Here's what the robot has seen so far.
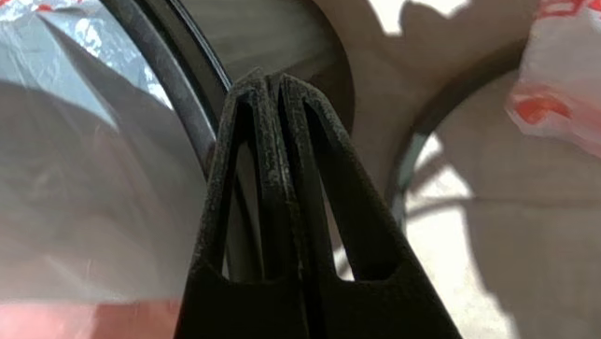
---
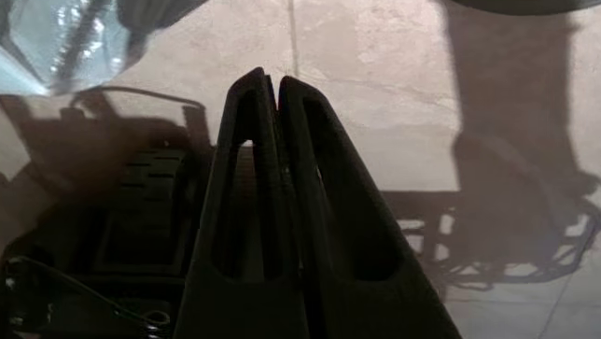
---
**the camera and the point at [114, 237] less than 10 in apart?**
no

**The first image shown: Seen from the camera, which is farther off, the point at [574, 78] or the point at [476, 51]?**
point at [476, 51]

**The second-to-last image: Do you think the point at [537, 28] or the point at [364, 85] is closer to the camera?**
point at [537, 28]

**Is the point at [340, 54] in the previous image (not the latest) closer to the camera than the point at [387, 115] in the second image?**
yes

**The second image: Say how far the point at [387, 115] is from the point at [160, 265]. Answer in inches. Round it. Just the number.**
9

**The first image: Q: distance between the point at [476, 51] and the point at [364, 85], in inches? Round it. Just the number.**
3

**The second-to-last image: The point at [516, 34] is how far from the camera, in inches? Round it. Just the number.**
14

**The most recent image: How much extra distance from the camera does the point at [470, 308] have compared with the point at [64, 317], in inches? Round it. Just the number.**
12

